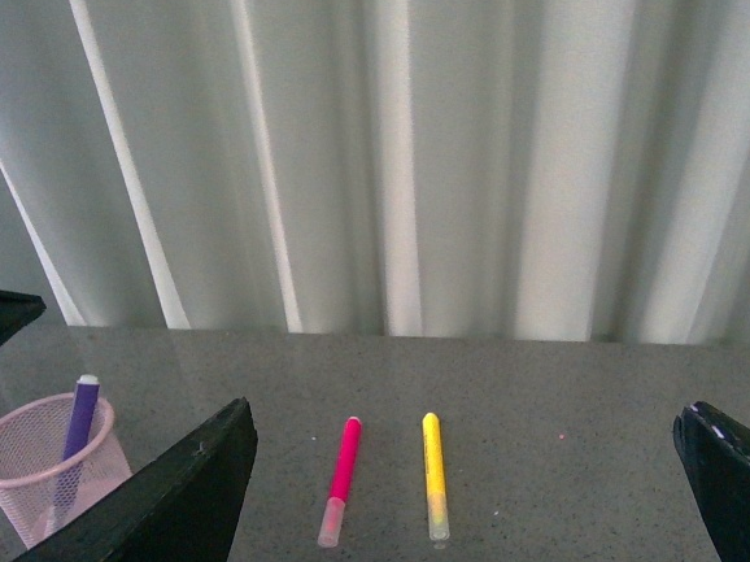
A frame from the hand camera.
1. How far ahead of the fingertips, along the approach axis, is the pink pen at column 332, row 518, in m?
0.19 m
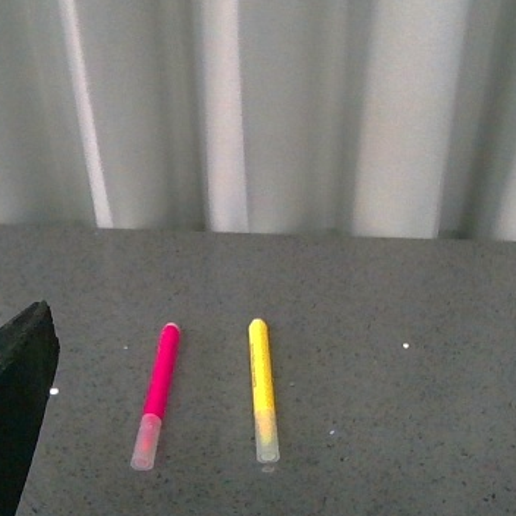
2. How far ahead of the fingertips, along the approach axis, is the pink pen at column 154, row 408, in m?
0.22 m
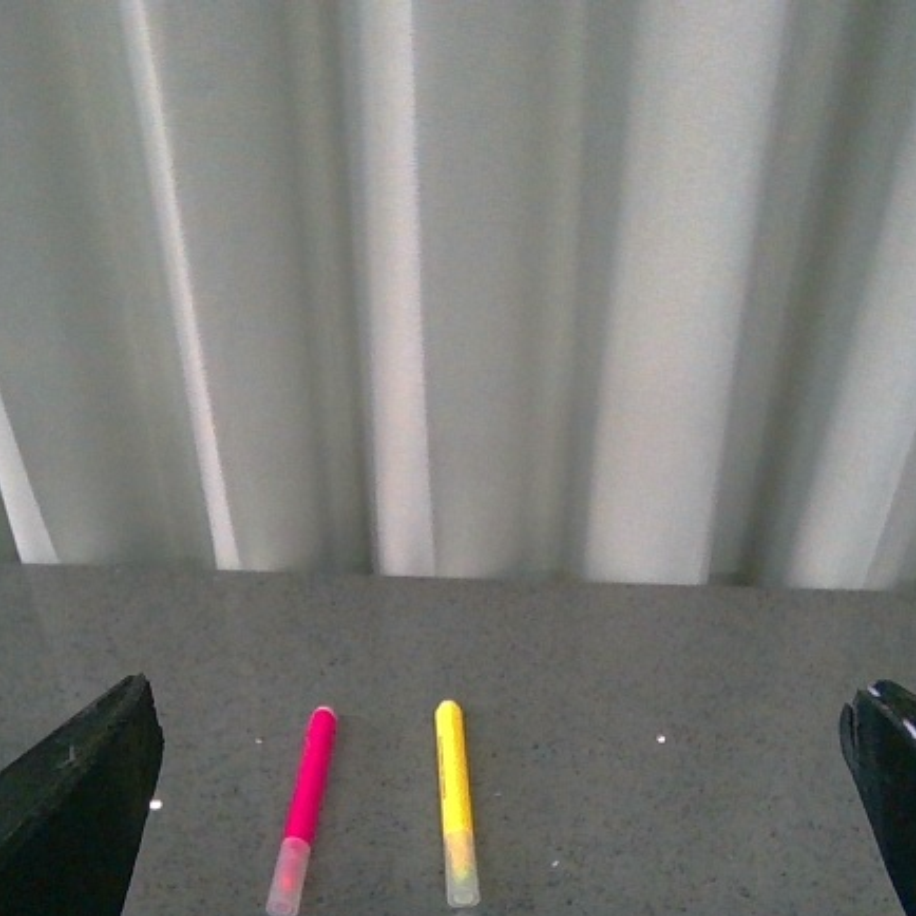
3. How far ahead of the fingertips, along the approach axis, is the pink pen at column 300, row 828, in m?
0.22 m
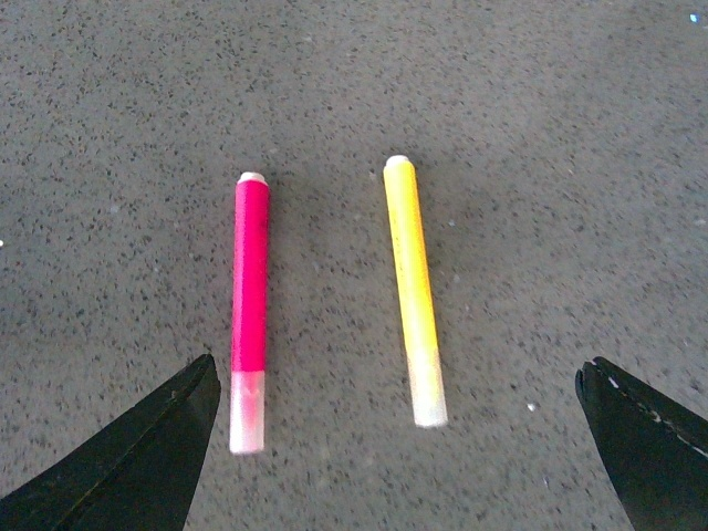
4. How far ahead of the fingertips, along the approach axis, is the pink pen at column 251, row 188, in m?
0.13 m
